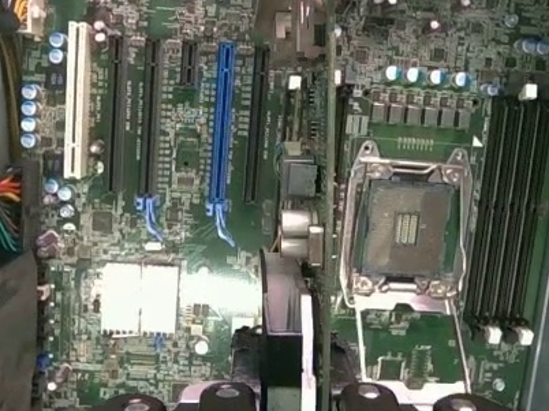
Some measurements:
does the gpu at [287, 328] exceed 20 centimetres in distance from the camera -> No
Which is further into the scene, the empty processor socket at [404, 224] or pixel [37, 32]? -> Given the empty processor socket at [404, 224] and pixel [37, 32], the farther one from the lens is the empty processor socket at [404, 224].
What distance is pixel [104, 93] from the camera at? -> In this image, the depth of pixel [104, 93] is roughly 30.2 centimetres.
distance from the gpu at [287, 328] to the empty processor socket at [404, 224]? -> The estimated distance from the empty processor socket at [404, 224] to the gpu at [287, 328] is 22.1 centimetres.
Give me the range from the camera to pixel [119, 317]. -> Pixel [119, 317] lies at roughly 32.2 centimetres from the camera.
